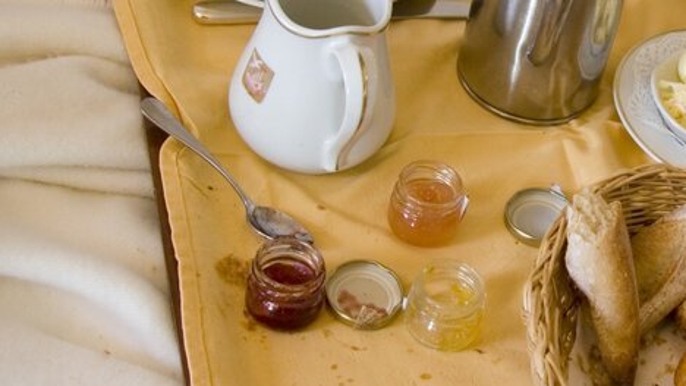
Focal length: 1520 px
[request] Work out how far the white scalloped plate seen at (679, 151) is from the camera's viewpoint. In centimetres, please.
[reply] Approx. 94.0 centimetres.
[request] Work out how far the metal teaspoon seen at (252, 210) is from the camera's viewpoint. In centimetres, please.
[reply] Approx. 83.7 centimetres.
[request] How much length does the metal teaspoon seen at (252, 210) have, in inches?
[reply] Approx. 4.8 inches.
